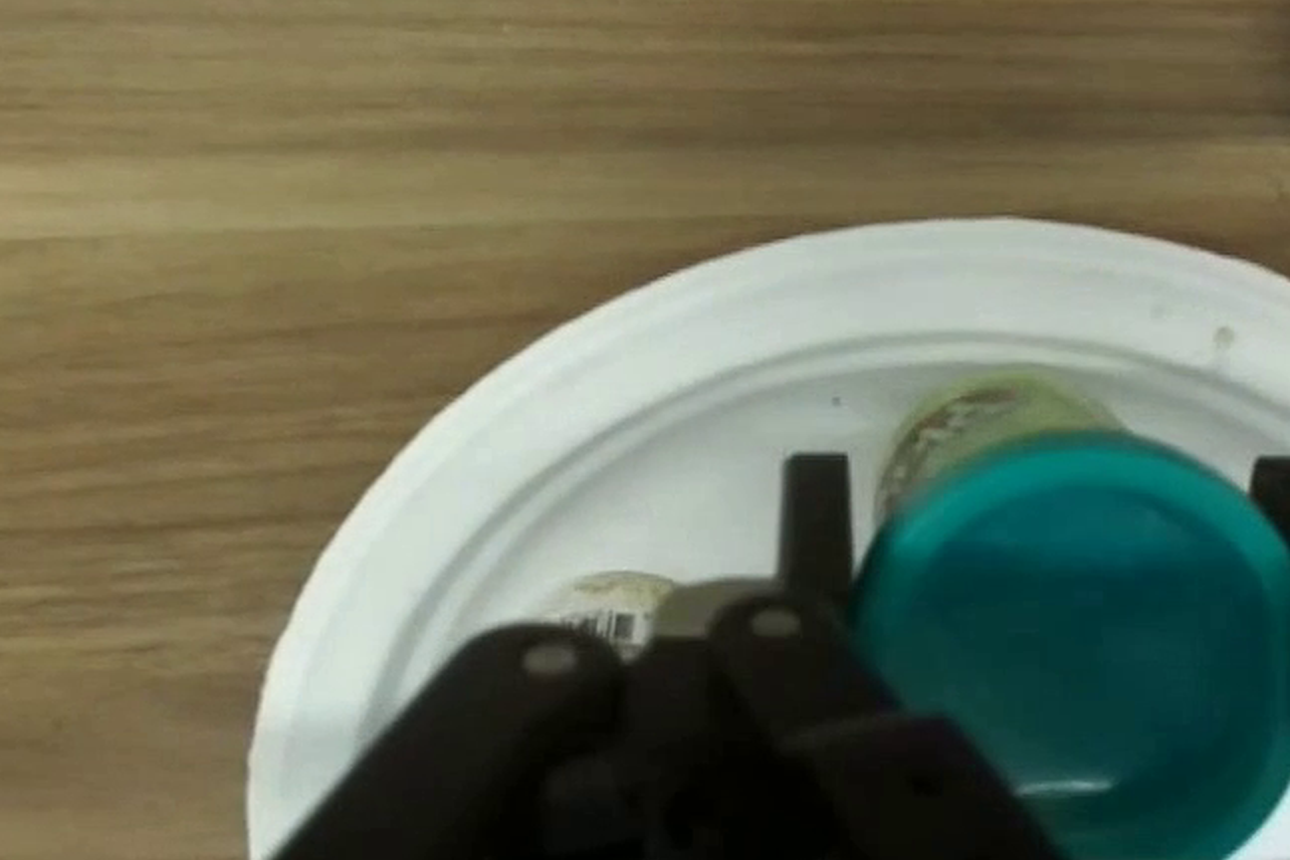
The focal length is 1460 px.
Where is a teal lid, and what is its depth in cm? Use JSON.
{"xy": [1079, 596], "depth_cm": 15.3}
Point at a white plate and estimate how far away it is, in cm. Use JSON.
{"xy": [594, 466], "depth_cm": 21.4}
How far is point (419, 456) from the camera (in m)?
0.21
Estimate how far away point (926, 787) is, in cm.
9.5
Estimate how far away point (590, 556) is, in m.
0.23
